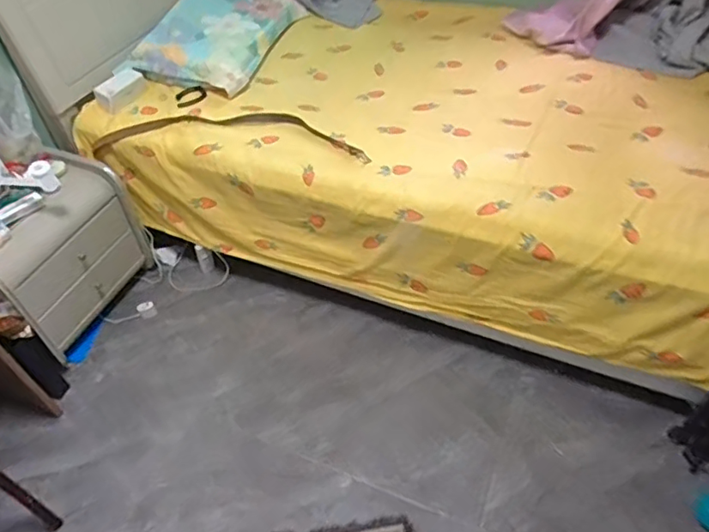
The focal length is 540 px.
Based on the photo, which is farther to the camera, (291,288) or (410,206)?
(291,288)

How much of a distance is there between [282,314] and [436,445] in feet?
2.083

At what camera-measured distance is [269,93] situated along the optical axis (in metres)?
1.736

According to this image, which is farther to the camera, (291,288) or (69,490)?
(291,288)

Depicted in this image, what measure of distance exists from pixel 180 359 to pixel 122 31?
3.446 ft

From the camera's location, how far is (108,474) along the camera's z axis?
4.682ft

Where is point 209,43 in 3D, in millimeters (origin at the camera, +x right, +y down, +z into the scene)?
(-460, -708, 1728)

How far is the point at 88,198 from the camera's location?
1498mm

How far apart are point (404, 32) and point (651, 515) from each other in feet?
5.503

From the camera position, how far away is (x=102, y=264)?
1613mm

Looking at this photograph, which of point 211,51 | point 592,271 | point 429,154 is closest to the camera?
point 592,271

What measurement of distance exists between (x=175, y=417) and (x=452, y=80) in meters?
1.340

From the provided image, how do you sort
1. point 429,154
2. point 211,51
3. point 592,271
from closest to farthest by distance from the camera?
1. point 592,271
2. point 429,154
3. point 211,51

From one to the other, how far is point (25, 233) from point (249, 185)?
1.871 feet

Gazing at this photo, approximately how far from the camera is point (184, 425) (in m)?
1.522

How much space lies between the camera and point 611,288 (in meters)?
1.275

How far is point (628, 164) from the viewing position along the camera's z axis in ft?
4.716

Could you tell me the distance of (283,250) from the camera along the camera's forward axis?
1624 mm

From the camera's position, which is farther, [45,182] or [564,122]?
[564,122]

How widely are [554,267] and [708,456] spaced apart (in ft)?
2.236

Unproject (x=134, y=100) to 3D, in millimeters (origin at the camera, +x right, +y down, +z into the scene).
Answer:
(-673, -505, 1660)

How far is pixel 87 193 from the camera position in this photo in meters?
1.504

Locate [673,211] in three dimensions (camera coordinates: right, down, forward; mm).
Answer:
(772, -132, 1315)
